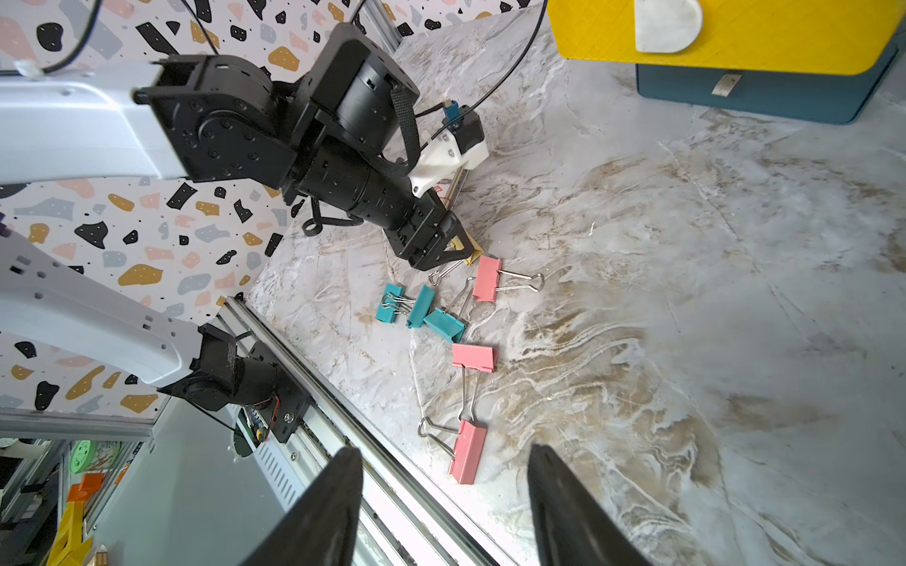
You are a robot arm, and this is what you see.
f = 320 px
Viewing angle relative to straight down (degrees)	38
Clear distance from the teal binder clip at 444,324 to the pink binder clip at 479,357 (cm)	0.9
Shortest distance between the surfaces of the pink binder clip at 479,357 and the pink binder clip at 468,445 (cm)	4.9
